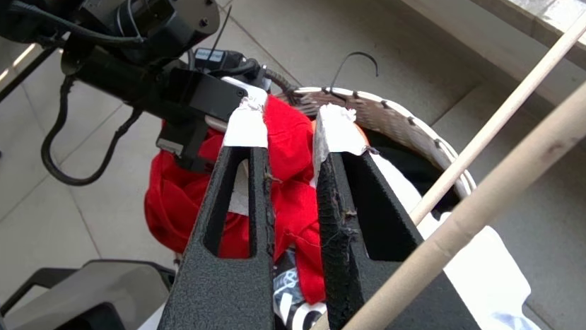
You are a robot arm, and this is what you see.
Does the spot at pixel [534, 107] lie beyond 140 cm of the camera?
No.
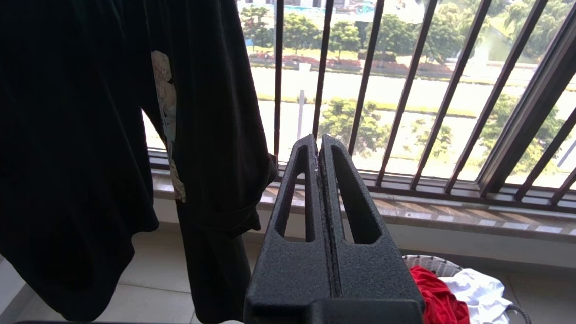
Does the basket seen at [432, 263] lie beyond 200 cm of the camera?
No.
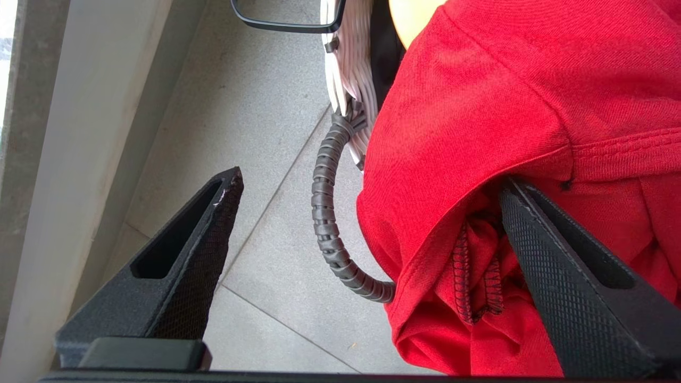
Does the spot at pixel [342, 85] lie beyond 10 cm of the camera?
Yes.
